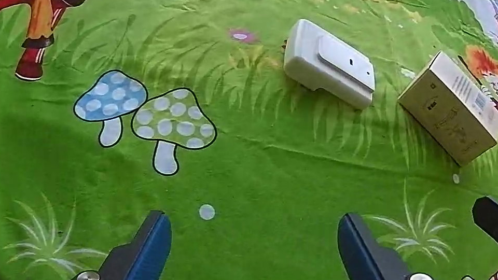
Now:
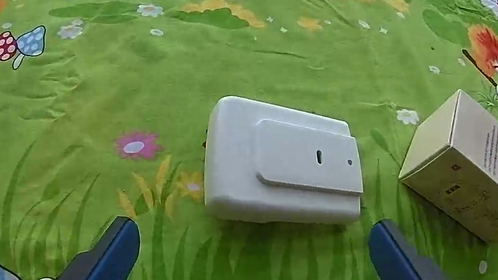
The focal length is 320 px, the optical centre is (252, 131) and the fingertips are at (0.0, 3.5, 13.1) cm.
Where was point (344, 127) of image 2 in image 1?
[367, 59]
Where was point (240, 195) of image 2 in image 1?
[307, 59]
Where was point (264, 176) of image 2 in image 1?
[321, 56]
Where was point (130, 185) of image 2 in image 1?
[236, 52]
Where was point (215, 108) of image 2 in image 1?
[296, 23]
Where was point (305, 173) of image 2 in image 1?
[343, 66]
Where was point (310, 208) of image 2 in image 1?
[344, 83]
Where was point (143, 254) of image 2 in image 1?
[239, 87]
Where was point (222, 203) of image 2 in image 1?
[296, 61]
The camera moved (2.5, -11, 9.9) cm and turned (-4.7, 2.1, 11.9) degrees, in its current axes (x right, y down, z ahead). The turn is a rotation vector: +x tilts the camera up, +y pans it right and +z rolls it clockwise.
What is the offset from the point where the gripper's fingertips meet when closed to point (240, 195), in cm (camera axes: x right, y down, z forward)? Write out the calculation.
In image 1: (307, 59)
Lens distortion: small
Without the rotation = (307, 59) rotated by (4.7, -2.1, -11.9) degrees = (277, 23)
Parallax in y = 23 - 195 = -172 px
Pixels from centre = 23 - 131 = -108 px
Depth = (focal length * move down - pixels from centre * move ahead) / parallax = (320 * (-11) - (-108) * 9.9) / (-172) = (-3520 - (-1069.2)) / (-172) = -2450.8 / (-172) = 14.2 cm
Right of the camera = (x - centre x) * depth / focal length = (240 - 252) * 14.2 / 320 = -0.5 cm
Down from the camera = (y - centre y) * depth / focal length = (195 - 131) * 14.2 / 320 = 2.8 cm
From the fingertips = (right, down, depth) - fingertips = (-0.5, 2.8, 14.2) - (0.0, 3.5, 13.1) = (-0.5, -0.7, 1.1) cm
Would closing now pinch that exact spot? maybe
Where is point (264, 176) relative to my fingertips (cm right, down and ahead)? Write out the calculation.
In image 1: (321, 56)
Lens distortion: small
Without the rotation = (321, 56) rotated by (4.7, -2.1, -11.9) degrees = (290, 17)
Parallax in y = 17 - 176 = -159 px
Pixels from centre = 17 - 131 = -114 px
Depth = (focal length * move down - pixels from centre * move ahead) / parallax = (320 * (-11) - (-114) * 9.9) / (-159) = (-3520 - (-1128.6)) / (-159) = -2391.4 / (-159) = 15.0 cm
Right of the camera = (x - centre x) * depth / focal length = (264 - 252) * 15.0 / 320 = 0.6 cm
Down from the camera = (y - centre y) * depth / focal length = (176 - 131) * 15.0 / 320 = 2.1 cm
From the fingertips = (right, down, depth) - fingertips = (0.6, 2.1, 15.0) - (0.0, 3.5, 13.1) = (0.6, -1.4, 1.9) cm
Would closing now pinch that exact spot? no
